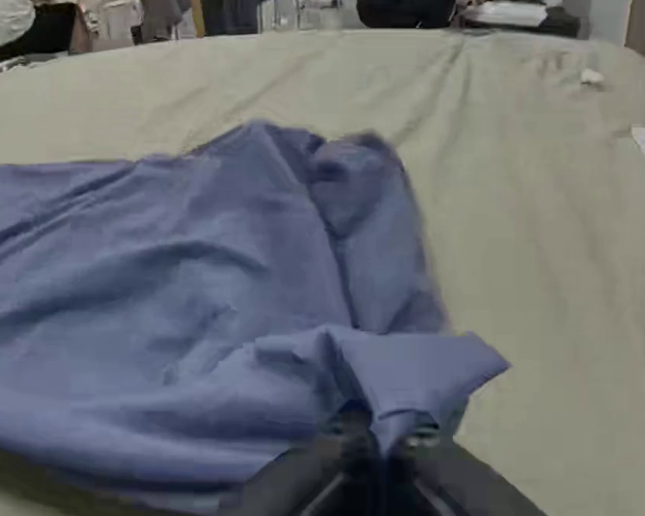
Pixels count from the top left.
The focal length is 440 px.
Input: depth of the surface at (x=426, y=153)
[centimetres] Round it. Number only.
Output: 48
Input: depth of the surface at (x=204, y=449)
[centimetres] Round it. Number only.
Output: 17
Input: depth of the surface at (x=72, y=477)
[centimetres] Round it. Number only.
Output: 17
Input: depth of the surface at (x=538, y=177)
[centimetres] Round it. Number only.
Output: 43
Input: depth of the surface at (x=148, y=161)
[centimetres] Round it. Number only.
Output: 48
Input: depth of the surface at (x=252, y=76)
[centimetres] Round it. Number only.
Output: 74
